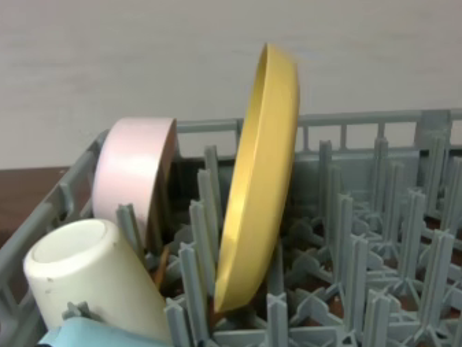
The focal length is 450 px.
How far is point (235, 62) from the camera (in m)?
0.56
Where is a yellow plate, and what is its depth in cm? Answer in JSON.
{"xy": [265, 155], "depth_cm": 22.2}
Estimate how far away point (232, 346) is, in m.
0.31
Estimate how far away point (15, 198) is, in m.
0.53
